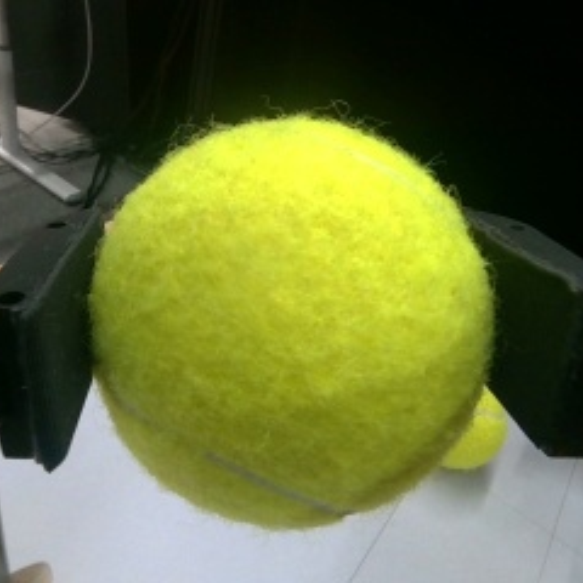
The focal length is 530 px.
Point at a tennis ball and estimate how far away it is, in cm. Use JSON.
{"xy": [290, 297], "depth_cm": 7.6}
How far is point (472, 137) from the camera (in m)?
1.100
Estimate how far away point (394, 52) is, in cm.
116.2
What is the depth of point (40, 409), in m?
0.081
